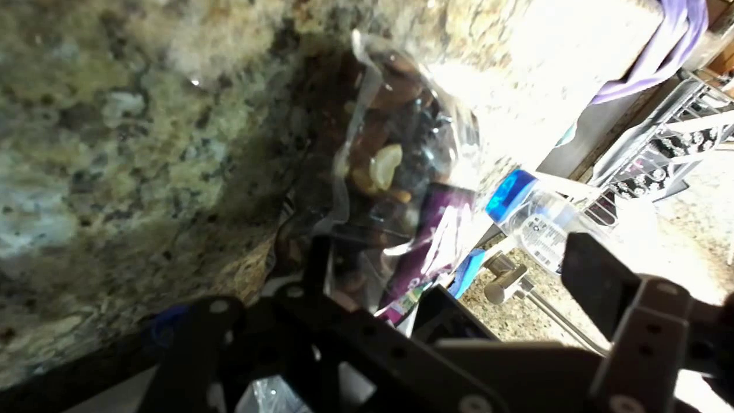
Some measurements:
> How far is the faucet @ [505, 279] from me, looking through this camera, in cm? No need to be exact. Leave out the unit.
90
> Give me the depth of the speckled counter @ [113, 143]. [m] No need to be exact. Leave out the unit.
0.12
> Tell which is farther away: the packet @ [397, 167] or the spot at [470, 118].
spot at [470, 118]
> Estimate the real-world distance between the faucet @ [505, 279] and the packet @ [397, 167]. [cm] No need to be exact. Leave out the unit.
82
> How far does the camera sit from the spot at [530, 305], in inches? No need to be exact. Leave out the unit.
40
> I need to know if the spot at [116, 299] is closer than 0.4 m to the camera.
Yep.
